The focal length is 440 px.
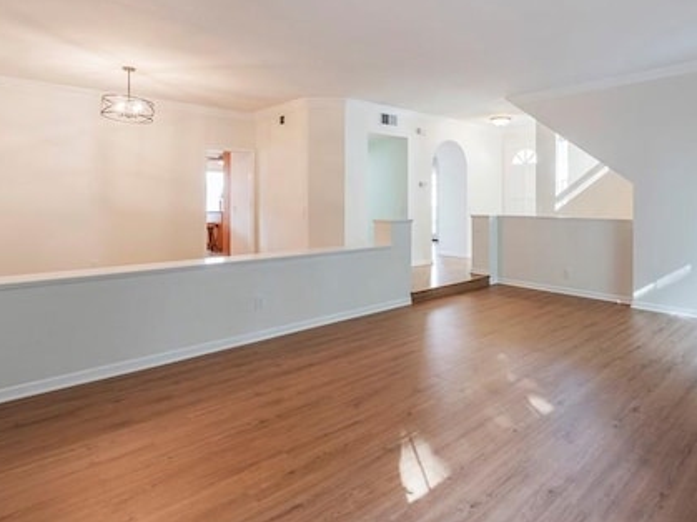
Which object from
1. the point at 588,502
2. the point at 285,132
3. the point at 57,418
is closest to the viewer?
the point at 588,502

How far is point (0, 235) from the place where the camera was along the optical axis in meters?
6.23

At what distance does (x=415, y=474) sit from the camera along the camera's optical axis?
7.33 feet

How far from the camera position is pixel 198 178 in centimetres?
757

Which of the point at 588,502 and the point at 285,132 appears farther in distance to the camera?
the point at 285,132

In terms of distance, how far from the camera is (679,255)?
455 centimetres

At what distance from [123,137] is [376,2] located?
502cm

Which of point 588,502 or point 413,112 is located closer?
point 588,502

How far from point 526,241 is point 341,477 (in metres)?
5.12

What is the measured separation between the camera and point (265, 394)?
3302mm

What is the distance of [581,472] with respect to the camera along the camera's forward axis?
212 centimetres

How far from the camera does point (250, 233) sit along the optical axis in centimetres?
820

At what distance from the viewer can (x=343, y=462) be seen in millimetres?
2395

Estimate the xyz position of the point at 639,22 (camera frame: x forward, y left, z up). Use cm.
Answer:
(325, -247, 203)

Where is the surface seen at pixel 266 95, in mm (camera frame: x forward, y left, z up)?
(6508, 1131, 2429)

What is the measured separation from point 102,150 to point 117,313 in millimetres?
3932

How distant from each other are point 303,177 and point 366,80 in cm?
200

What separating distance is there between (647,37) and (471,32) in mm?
1673

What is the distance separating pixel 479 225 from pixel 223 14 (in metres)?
4.64

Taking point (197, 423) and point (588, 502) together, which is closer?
point (588, 502)

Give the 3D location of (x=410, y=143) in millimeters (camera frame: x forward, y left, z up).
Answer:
(7443, -1108, 2052)

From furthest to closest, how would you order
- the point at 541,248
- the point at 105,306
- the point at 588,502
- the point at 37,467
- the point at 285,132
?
the point at 285,132, the point at 541,248, the point at 105,306, the point at 37,467, the point at 588,502

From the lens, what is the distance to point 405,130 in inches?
289
